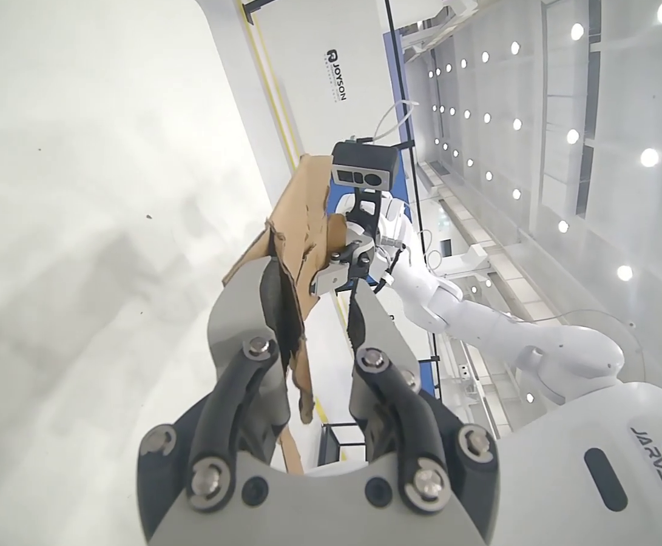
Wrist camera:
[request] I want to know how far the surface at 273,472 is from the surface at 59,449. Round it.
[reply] 0.2 m
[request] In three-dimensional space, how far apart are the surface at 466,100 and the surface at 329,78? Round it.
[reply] 5.1 m
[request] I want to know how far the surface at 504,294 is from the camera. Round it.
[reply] 5.6 m
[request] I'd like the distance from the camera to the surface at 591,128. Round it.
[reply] 3.8 m
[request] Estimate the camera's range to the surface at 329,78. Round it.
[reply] 2.6 m
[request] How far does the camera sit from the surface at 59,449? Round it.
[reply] 0.2 m
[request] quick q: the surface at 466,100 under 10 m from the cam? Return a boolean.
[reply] true
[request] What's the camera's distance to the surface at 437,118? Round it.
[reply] 6.9 m
